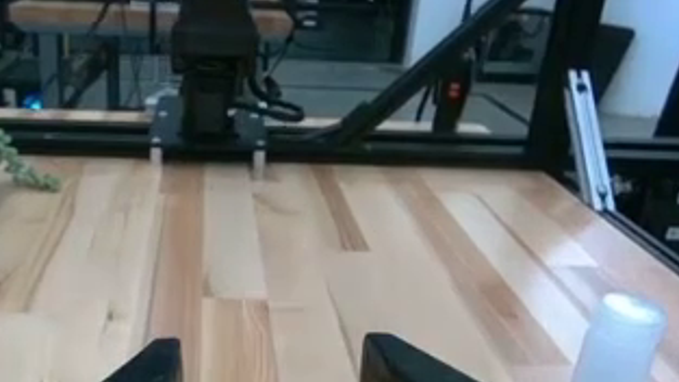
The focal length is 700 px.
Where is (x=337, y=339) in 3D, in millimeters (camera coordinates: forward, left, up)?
(444, 2, -94)

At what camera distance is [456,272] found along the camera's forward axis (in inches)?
21.87

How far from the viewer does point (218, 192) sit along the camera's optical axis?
662 millimetres

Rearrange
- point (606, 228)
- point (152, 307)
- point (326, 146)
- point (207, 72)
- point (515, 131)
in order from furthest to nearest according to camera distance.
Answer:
point (515, 131) → point (326, 146) → point (207, 72) → point (606, 228) → point (152, 307)

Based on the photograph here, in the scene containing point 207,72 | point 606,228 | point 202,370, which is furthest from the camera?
point 207,72

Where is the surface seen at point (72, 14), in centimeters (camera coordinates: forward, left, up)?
(202.0, 78.9, 52.8)

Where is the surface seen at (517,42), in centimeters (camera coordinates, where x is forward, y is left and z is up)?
(87.6, -19.8, 16.9)

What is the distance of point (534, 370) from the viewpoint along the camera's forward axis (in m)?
0.439

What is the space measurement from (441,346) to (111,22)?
1847 millimetres

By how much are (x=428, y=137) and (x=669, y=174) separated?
0.261 m

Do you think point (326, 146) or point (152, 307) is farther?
point (326, 146)

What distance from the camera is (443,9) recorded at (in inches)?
161.81

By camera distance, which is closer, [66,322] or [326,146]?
[66,322]

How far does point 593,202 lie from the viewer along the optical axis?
0.734 meters

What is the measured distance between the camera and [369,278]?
530 millimetres

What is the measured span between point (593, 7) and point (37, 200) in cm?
57.3

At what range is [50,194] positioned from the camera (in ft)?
2.006

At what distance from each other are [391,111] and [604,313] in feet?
1.381

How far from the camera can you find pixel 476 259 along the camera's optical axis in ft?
1.909

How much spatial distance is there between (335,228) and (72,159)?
29.9 centimetres

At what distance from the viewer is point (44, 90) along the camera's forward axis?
269.5 centimetres

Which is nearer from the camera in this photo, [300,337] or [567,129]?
[300,337]

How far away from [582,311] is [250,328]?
9.28 inches
